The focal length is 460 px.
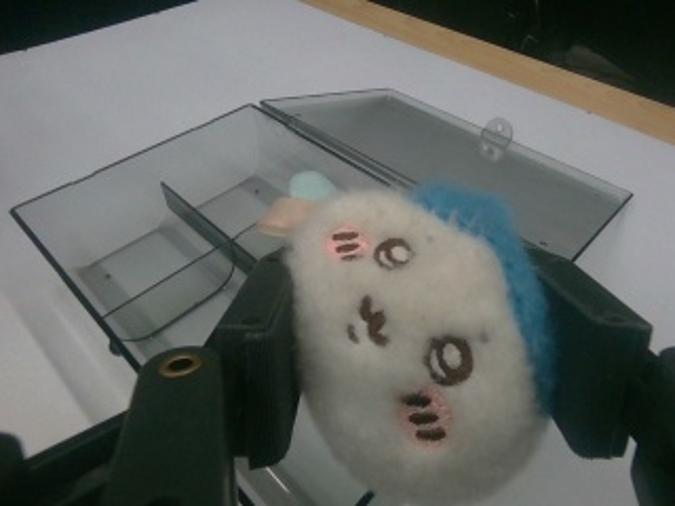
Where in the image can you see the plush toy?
[420,342]

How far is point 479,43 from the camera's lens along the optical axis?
0.47m

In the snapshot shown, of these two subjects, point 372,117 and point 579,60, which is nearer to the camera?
point 372,117

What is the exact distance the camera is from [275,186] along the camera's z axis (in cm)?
27.4

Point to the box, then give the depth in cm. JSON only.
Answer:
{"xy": [157, 239], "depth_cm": 24.5}

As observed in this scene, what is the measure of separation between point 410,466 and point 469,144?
25.6cm

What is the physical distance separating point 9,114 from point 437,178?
30.7 cm

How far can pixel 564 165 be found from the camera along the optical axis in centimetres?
27.9

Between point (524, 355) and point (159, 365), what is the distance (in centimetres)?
5.7

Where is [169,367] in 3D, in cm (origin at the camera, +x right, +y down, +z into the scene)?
(-2.3, 1.6, 6.4)

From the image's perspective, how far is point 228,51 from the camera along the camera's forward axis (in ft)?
1.35

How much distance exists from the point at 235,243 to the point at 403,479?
0.15m

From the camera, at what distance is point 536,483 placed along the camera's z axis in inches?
6.15

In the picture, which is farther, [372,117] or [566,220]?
[372,117]

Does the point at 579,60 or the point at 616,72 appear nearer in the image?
the point at 616,72

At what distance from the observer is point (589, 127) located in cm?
32.1

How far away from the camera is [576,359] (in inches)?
2.87

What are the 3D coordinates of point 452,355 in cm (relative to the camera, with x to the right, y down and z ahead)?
(1.9, 1.7, 7.3)

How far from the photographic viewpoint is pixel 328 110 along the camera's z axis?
0.987 ft
